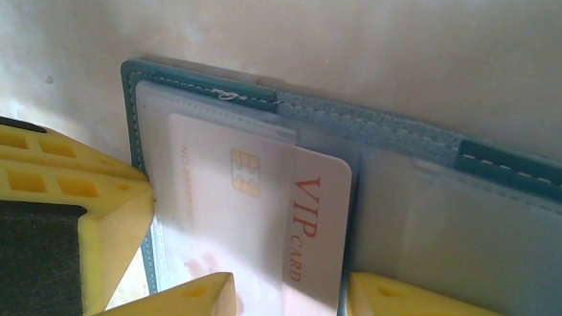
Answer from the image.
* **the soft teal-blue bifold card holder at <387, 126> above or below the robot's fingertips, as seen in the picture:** Above
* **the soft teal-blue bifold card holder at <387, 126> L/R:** Right
